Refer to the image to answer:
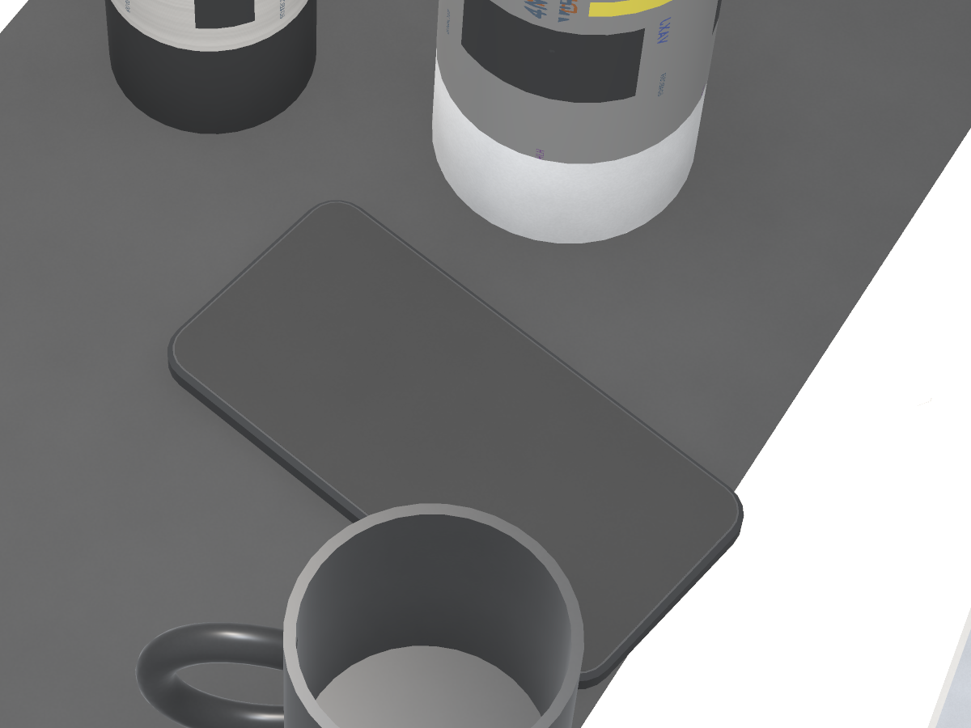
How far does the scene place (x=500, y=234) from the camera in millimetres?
960

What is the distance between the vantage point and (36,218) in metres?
0.956

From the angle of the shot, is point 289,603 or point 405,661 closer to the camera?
point 289,603

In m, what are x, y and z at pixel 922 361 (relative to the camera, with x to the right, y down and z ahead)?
(0.121, -0.001, 0.946)

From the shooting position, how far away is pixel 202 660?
81.9 centimetres

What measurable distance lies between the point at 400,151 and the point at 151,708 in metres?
0.187

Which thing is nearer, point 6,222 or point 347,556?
point 347,556

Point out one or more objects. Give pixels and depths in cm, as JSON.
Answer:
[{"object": "mug", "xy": [397, 634], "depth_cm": 88.1}]

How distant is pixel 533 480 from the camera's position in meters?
0.911

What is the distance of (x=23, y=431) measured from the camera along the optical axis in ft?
3.020

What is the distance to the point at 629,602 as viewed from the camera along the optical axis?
0.893 meters

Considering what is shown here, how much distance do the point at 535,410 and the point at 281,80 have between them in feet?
0.409

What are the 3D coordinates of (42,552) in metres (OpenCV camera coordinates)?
(-0.117, 0.050, 0.902)

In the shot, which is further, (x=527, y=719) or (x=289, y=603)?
(x=527, y=719)

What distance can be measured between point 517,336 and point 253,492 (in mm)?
85

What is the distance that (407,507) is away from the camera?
0.827 m

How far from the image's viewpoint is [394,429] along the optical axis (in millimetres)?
917

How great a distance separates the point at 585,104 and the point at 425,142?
3.37 inches
